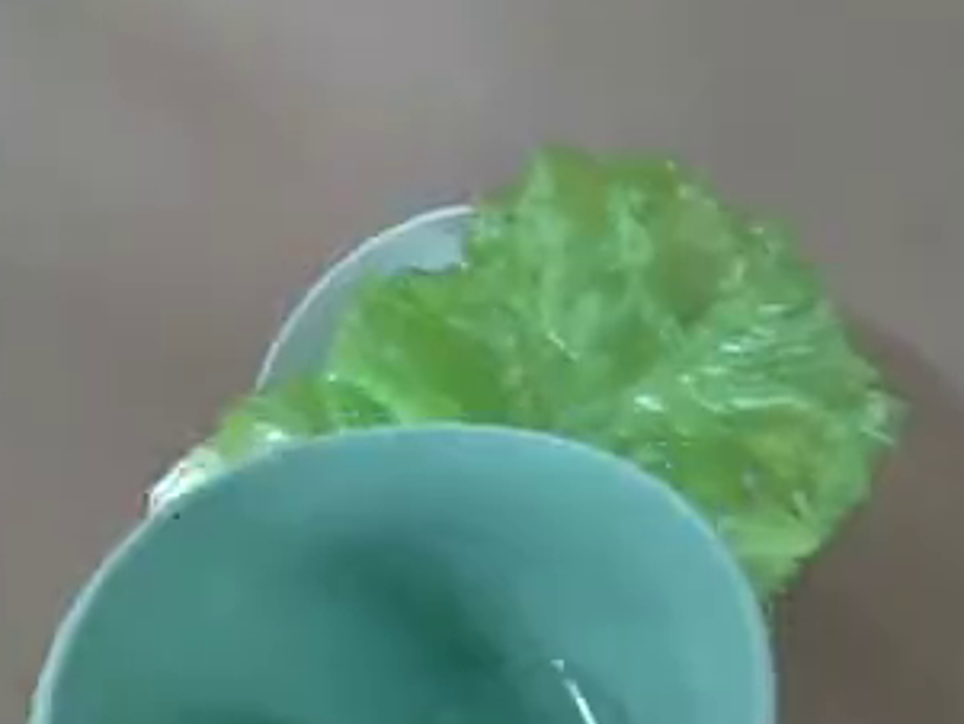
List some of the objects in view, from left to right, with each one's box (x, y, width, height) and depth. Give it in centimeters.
green lettuce leaf: [160, 147, 743, 446]; 25.1 cm
white bowl: [256, 205, 218, 183]; 29.1 cm

